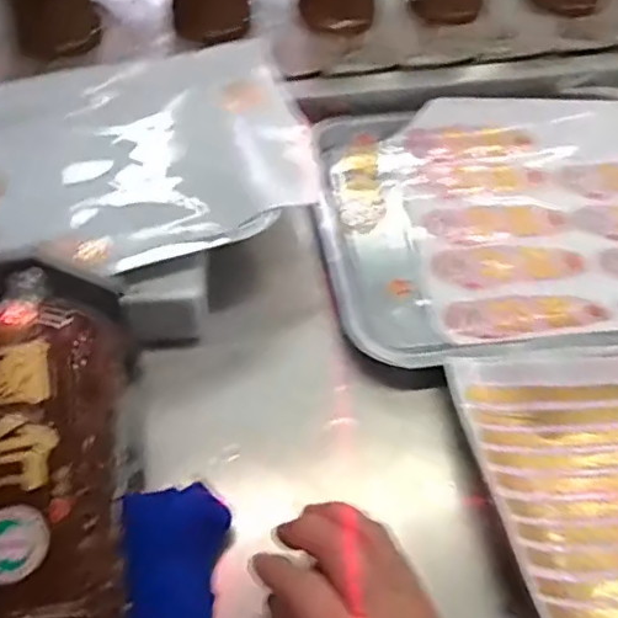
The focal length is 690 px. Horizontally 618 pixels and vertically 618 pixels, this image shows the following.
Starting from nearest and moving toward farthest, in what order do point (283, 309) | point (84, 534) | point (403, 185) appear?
point (84, 534) < point (283, 309) < point (403, 185)

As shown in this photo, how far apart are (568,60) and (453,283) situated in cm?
29.8

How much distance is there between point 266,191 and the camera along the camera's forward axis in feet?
1.675

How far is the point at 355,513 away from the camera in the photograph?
1.183 ft

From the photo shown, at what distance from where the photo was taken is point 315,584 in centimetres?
34.5

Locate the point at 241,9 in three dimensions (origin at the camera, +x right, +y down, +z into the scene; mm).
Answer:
(-66, -296, 650)

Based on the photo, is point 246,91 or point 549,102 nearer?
point 246,91

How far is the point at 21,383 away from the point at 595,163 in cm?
50.0

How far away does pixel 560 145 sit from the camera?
0.608 meters

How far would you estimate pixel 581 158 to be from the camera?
0.601m

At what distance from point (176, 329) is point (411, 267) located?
0.611 ft

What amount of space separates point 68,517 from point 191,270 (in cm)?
20.4

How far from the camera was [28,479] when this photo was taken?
297 mm

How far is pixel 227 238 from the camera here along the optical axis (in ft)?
1.515

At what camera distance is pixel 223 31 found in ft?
2.095

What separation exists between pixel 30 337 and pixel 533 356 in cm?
32.6

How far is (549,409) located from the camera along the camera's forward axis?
46.9 centimetres

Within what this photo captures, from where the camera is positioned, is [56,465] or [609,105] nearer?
[56,465]

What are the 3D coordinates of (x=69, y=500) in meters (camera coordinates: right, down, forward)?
(-0.103, 0.080, 0.302)

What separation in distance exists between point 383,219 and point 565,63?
270 millimetres

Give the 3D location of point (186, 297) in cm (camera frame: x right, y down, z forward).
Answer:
(-8.2, -1.0, 46.3)

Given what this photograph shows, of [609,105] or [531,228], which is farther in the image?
[609,105]

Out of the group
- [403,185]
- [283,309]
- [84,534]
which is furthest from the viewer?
[403,185]
